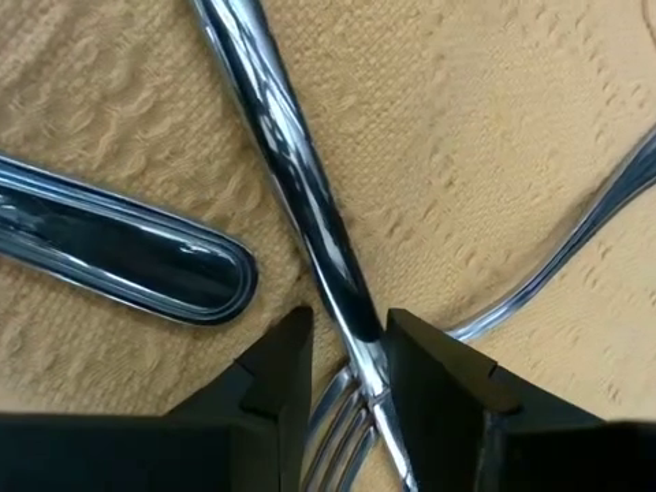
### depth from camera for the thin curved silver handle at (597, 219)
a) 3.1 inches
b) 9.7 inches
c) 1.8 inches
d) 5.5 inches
d

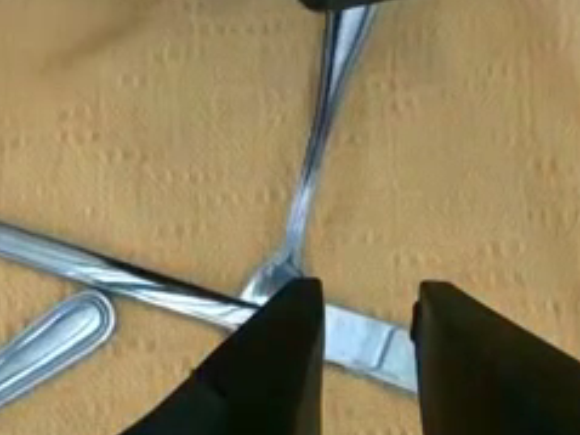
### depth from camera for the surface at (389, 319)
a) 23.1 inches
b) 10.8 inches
b

